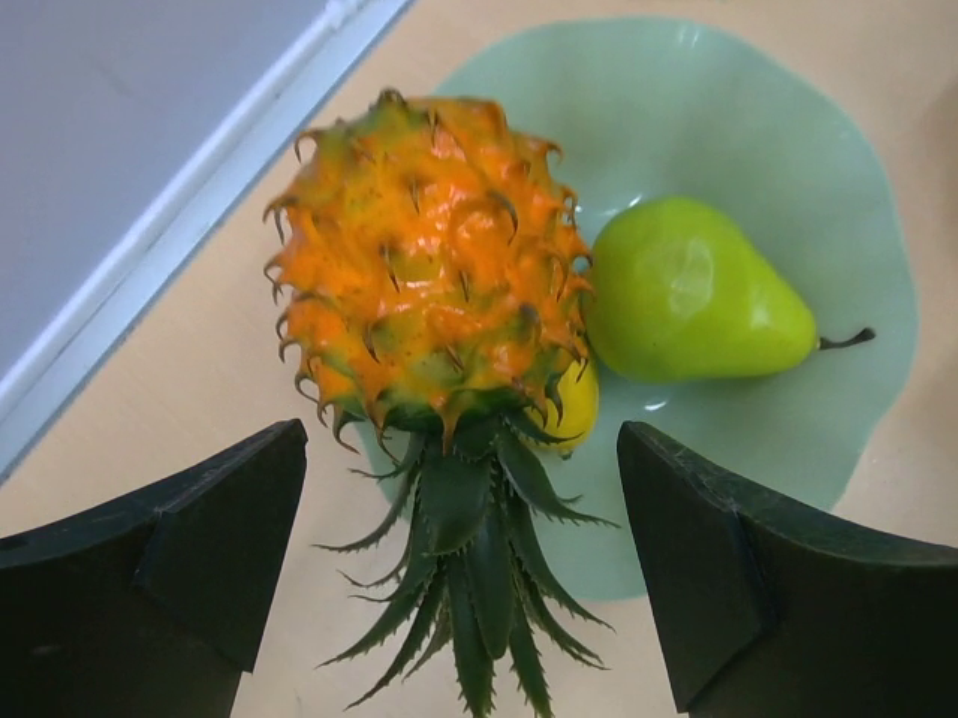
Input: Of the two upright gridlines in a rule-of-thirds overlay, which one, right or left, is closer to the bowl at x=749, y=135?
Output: right
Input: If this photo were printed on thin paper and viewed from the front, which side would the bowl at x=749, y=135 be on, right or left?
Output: right
